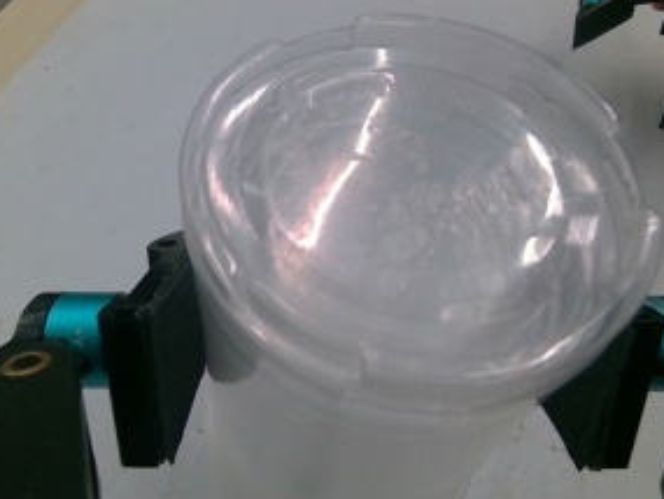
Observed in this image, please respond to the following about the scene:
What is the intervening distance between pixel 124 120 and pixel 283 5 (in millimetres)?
160

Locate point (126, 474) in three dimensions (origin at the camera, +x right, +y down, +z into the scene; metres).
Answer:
(-0.083, 0.091, 0.200)

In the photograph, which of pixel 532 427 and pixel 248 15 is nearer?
pixel 532 427

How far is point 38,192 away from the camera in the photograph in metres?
0.272

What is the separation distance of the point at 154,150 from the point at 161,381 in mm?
246

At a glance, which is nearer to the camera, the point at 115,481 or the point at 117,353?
the point at 117,353

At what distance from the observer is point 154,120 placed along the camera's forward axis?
1.016 feet

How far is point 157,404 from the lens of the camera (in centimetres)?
7.7

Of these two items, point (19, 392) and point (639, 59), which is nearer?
point (19, 392)

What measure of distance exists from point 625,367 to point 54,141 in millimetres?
311

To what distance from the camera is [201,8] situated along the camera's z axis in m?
0.377

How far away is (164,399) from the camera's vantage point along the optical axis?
79 mm

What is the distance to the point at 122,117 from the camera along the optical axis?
0.308 m

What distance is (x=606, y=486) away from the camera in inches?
8.49

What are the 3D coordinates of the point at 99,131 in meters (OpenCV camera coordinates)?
(-0.141, -0.071, 0.301)

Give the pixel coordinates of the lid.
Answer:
[413, 199]

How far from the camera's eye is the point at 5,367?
65 mm
